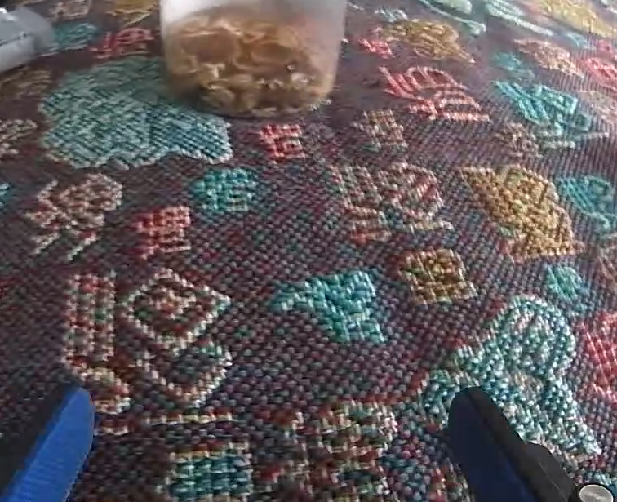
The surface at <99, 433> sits 11.4 centimetres from the camera.
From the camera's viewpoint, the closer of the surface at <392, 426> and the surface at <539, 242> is the surface at <392, 426>.
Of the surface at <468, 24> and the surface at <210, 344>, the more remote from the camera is the surface at <468, 24>.
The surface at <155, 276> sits 14.9 centimetres from the camera.
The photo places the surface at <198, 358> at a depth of 13.2 centimetres.
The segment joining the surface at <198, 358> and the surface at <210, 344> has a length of 0.6 centimetres.
